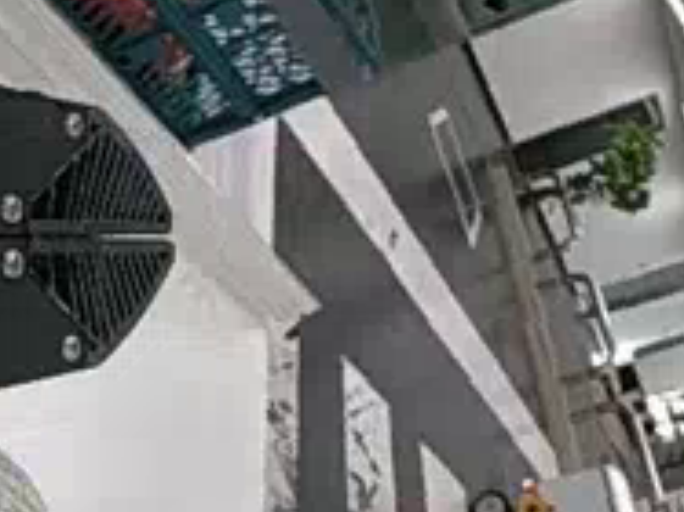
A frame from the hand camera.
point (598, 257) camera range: 33.0 ft.
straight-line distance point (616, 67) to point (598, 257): 8.1 ft.
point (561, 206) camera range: 31.0 ft.
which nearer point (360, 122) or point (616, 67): Point (360, 122).
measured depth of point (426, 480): 10.7 ft.
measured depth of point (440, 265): 15.7 ft.
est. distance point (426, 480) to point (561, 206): 22.3 ft.
